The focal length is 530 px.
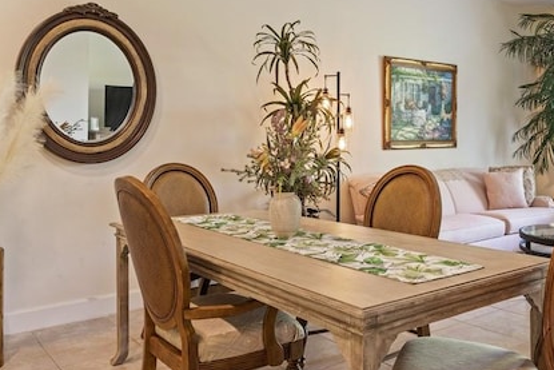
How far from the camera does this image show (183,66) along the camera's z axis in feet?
12.6

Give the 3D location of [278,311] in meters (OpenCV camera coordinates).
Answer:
(0.01, 0.47, 2.00)

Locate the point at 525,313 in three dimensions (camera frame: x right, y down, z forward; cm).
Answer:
(167, 86, 348)

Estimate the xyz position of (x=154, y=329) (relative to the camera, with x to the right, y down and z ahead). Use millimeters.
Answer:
(-466, 549, 2109)

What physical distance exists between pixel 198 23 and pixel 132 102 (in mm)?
781

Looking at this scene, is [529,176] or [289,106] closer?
[289,106]

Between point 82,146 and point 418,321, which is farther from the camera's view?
point 82,146

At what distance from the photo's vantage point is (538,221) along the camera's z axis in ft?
15.8

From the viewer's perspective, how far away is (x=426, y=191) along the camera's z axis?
2.42 m

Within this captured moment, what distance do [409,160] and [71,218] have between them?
10.6 ft

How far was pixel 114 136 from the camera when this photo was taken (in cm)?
359

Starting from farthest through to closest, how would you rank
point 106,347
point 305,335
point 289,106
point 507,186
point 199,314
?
point 507,186
point 289,106
point 106,347
point 305,335
point 199,314

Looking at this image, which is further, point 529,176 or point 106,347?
point 529,176

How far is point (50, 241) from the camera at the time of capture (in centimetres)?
346

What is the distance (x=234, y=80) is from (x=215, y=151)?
0.57 m

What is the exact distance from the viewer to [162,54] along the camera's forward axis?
374cm

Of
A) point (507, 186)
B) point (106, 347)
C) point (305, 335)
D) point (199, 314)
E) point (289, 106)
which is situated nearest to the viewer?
point (199, 314)

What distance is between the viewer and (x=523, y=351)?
284cm

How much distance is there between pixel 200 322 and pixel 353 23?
3559 mm

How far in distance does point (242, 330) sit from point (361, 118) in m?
3.29

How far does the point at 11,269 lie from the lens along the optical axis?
3349 mm

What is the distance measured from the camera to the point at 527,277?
1.64 meters

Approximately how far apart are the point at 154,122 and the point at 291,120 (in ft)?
3.22
